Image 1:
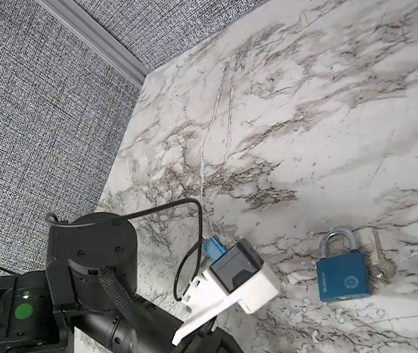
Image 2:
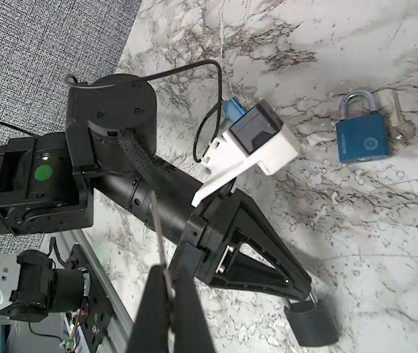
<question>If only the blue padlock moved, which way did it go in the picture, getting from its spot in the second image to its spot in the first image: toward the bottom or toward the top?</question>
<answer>toward the bottom</answer>
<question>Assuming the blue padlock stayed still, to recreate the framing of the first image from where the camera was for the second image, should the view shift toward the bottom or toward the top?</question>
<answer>toward the top</answer>
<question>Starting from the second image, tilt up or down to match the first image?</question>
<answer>up</answer>
